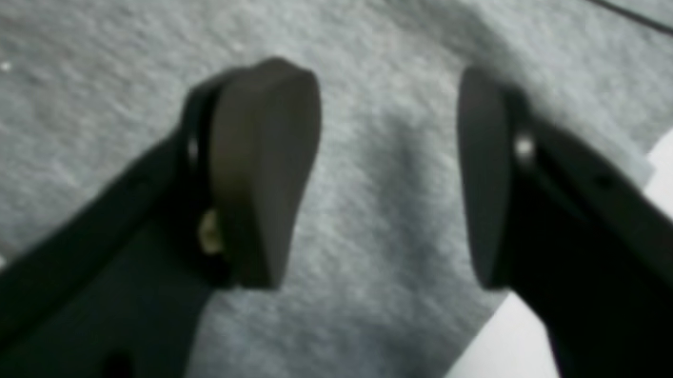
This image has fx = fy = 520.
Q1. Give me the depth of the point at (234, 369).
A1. 14.3 cm.

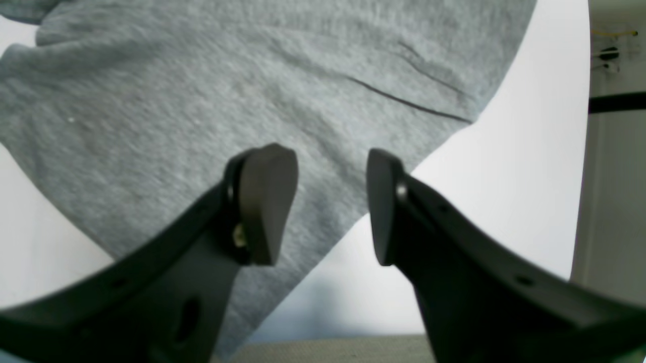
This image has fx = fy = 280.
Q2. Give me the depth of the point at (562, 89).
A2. 21.1 cm.

